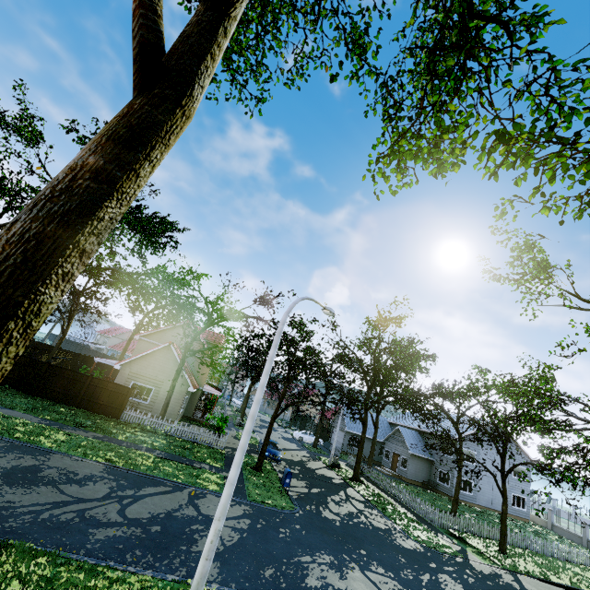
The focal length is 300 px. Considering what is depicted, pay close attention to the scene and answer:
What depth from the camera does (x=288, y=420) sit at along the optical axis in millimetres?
72188

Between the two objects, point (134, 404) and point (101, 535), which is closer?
point (101, 535)

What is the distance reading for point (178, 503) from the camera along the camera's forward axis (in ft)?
40.1

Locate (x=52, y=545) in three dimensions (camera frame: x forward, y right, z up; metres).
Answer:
(7.78, -6.41, -6.60)

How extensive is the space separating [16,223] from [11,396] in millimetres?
22132

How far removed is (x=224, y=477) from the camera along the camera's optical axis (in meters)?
17.2

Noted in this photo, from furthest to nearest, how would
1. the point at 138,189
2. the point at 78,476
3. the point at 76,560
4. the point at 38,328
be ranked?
the point at 78,476 > the point at 76,560 > the point at 138,189 > the point at 38,328

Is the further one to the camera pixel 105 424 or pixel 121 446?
pixel 105 424

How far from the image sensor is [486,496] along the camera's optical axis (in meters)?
32.6

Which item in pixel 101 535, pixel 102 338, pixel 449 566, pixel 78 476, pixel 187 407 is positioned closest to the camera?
pixel 101 535

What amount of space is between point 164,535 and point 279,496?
28.5 ft

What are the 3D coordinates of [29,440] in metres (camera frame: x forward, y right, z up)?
(13.65, -12.30, -6.72)

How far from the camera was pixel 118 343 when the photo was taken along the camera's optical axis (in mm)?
78438

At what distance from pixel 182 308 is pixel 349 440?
105 feet

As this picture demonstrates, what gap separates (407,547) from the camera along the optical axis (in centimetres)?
1540

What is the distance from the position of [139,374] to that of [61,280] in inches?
996

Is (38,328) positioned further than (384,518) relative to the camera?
No

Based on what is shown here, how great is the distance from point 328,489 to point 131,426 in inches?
586

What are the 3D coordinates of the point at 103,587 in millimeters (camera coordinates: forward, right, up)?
(6863, -4450, -6810)

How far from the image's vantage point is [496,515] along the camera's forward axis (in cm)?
3130

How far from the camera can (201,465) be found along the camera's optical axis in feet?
58.1

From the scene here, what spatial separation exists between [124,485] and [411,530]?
55.0 ft

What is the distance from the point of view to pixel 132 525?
9695mm
